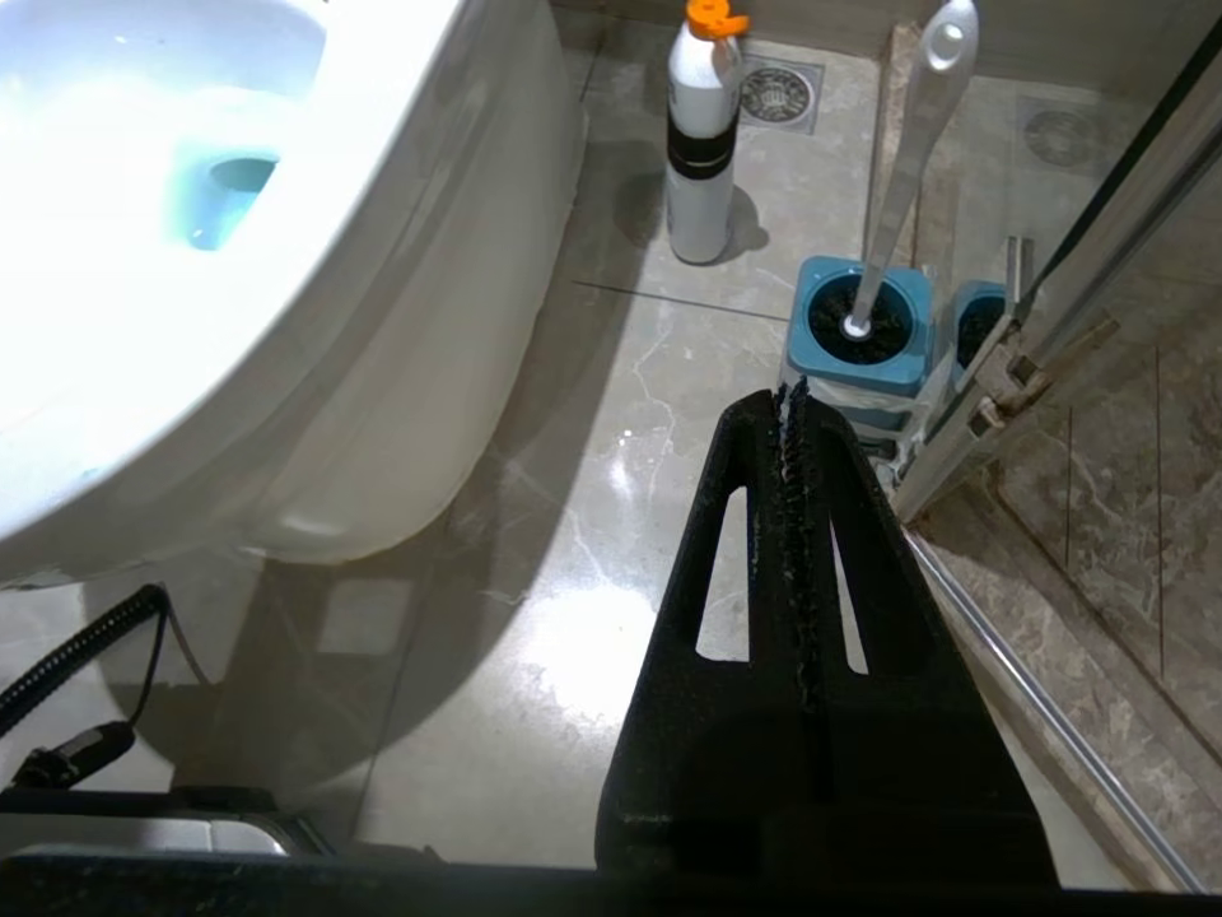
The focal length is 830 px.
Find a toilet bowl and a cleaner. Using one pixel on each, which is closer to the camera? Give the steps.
Toilet bowl: at (131, 150), depth ~ 54.6 cm
Cleaner: at (703, 65), depth ~ 61.8 cm
Depths: 54.6 < 61.8
Closer to the camera: toilet bowl
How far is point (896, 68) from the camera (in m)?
0.86
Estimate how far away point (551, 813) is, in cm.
63.0
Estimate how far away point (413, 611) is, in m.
0.69
